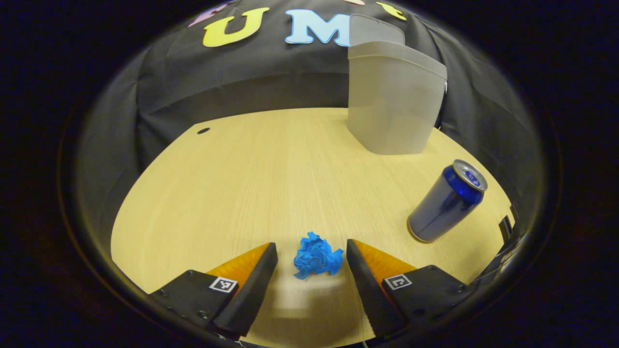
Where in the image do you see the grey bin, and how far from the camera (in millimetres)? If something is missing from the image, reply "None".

(394,104), 262 mm

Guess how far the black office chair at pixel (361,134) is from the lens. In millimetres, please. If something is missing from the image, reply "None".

None

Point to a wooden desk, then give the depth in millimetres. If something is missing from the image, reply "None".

(271,178), 297 mm

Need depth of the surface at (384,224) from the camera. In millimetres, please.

204 mm

